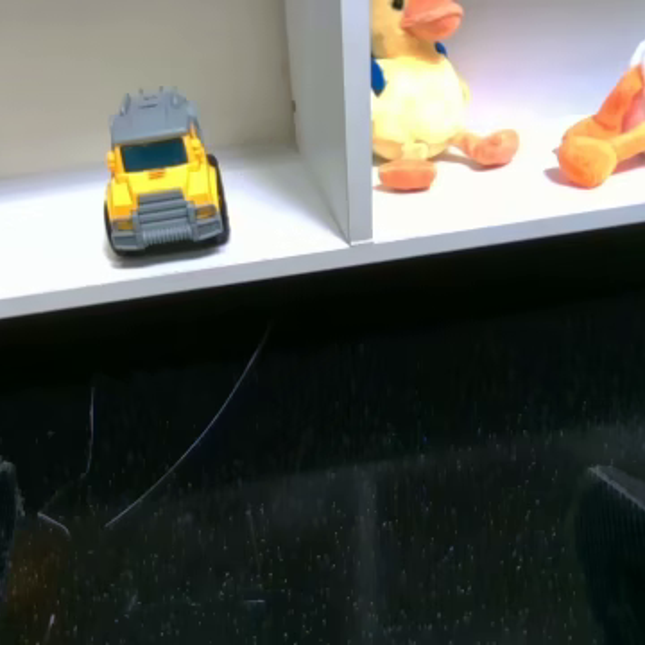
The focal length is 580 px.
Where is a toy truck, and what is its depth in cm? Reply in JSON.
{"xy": [167, 208], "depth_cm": 28.9}
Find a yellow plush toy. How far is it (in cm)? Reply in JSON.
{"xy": [421, 95], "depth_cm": 34.9}
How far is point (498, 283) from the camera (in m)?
0.43
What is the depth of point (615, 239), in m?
0.47
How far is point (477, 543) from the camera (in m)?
0.26
